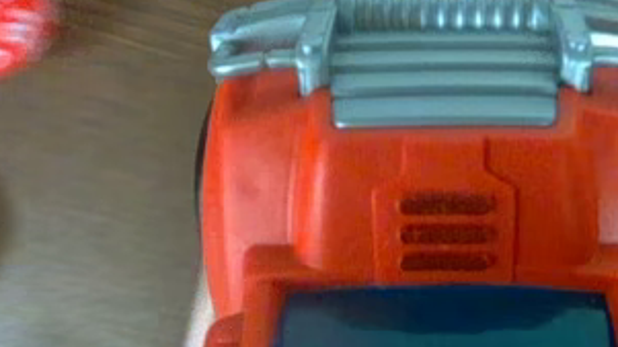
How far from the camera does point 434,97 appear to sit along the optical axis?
0.236 feet

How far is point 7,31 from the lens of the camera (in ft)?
0.857

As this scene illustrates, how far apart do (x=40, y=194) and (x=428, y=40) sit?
256 mm

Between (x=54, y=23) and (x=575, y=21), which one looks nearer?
(x=575, y=21)

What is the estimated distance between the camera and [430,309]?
0.224 ft

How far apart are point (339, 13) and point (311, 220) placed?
0.027m

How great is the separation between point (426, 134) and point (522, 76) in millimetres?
14

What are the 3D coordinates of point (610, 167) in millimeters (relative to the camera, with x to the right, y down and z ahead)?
(33, -1, 68)

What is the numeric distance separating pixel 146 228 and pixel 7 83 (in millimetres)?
86

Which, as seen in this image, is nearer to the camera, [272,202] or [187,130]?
[272,202]

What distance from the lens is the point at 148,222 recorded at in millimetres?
289

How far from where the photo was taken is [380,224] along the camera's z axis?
0.229ft

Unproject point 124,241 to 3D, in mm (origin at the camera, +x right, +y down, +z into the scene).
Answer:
(-75, 28, 291)

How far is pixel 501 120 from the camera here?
6.8cm

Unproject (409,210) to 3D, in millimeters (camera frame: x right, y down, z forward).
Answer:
(11, 4, 69)

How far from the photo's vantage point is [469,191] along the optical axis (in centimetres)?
6.8

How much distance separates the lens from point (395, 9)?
0.265ft

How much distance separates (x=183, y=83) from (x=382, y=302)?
231mm

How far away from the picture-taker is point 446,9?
79mm

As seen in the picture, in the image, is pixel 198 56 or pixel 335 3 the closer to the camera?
pixel 335 3
